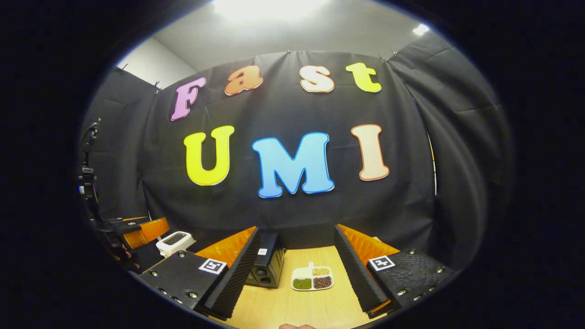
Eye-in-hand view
What margin of depth does the spot at pixel (280, 272) have over the oven at (267, 264)? A rough figure will do. Answer: 104 millimeters
Quick check: how far is the oven at (267, 264) from the spot at pixel (269, 226)? A rough figure will do. Answer: 285 millimeters
The spot at pixel (269, 226): more than 900 millimeters from the lens or not? (Y/N) Answer: N
In this image, is the spot at pixel (329, 155) over 200 millimeters away from the camera? (Y/N) Answer: Y
Quick one: depth of the spot at pixel (271, 200)? A rough figure will do. Answer: 621 millimeters
Please report the distance between the lens and the spot at pixel (179, 173). A rough figure will do. Answer: 620 millimeters
